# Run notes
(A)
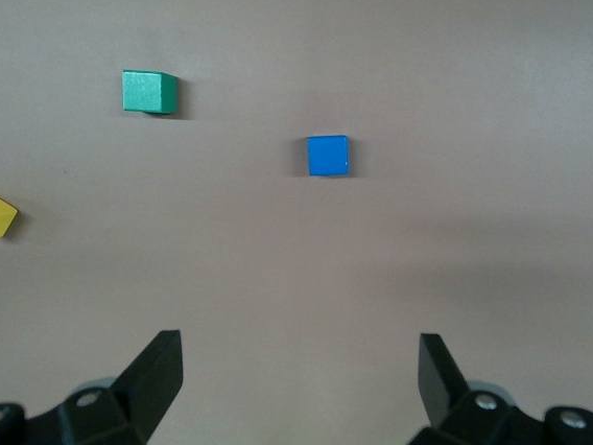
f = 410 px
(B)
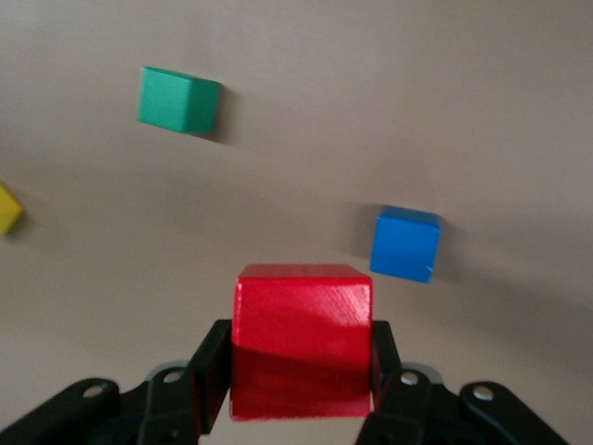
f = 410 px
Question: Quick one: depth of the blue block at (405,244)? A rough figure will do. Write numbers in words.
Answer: Thirty-two centimetres.

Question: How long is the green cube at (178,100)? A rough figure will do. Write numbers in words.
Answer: Seven centimetres.

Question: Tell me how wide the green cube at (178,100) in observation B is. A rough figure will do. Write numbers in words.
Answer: Five centimetres.

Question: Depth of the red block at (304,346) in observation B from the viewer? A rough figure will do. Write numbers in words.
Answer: Fourteen centimetres.

